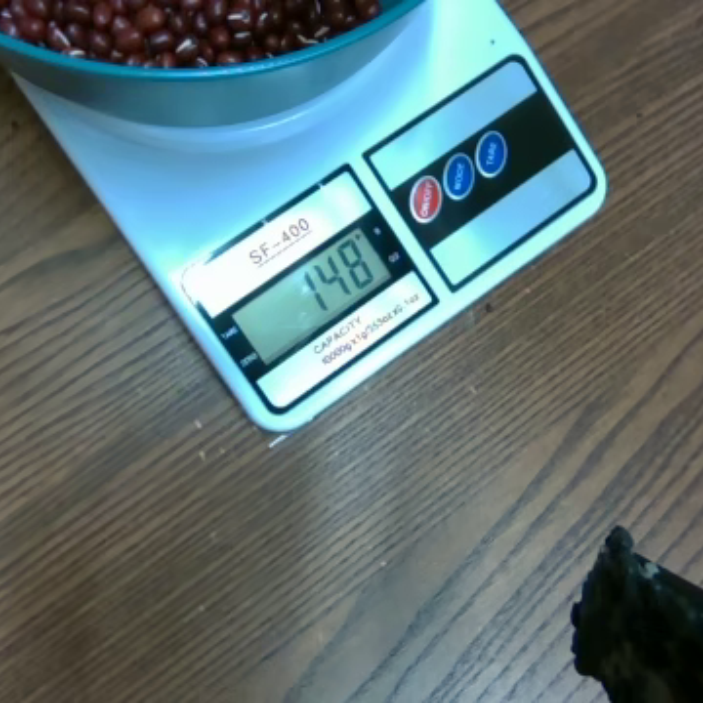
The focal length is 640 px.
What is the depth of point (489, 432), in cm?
22.8
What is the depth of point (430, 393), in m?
0.227
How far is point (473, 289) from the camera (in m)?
0.217
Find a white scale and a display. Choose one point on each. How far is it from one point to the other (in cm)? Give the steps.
White scale: pixel (325, 223), depth ≈ 20.9 cm
Display: pixel (329, 284), depth ≈ 21.0 cm
Difference across the image ≈ 2.0 cm
Depth difference = 21.0 − 20.9 = 0.1 cm
Total distance = √(difference across the image² + depth difference²) = √(2.0² + 0.1²) = 2.0 cm
